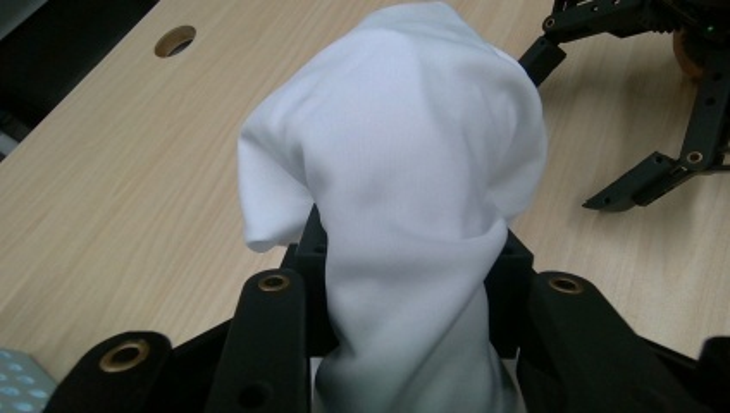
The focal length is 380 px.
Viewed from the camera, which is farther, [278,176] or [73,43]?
[73,43]

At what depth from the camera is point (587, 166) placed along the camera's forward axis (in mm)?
217

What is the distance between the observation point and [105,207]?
0.30 metres

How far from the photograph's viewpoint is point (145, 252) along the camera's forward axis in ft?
0.87

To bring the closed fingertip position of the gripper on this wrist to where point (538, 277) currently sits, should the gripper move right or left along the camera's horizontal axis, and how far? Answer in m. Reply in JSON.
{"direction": "right", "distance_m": 0.025}

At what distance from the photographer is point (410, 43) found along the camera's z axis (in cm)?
7.5

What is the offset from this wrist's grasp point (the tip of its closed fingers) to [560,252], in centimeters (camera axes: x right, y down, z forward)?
(9.4, 1.7, 8.4)

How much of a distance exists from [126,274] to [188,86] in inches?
7.26

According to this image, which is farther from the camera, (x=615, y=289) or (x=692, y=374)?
(x=615, y=289)

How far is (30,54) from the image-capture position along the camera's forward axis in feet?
3.05

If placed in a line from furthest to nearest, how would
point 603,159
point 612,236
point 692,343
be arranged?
point 603,159, point 612,236, point 692,343

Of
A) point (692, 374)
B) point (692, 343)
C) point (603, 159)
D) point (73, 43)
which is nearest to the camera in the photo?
point (692, 374)

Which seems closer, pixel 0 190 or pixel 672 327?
pixel 672 327

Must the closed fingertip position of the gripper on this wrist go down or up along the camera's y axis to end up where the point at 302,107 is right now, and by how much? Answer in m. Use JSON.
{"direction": "up", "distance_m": 0.029}

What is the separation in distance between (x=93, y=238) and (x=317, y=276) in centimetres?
28.8

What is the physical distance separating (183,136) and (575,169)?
29.8cm

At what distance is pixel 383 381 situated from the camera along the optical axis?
68 millimetres

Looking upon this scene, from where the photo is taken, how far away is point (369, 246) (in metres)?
0.07

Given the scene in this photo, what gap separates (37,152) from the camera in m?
0.36

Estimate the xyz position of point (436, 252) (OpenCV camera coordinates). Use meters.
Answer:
(0.013, 0.008, 0.067)

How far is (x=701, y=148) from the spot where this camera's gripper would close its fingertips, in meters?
0.14

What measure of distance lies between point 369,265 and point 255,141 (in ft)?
0.15

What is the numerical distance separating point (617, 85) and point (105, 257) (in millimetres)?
373

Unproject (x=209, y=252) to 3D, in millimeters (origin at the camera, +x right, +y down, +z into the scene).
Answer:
(-105, 31, 252)

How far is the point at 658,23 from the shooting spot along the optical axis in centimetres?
17.8

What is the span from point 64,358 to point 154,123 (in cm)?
20.0

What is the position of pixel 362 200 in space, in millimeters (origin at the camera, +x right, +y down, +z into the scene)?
(0, -1, 69)
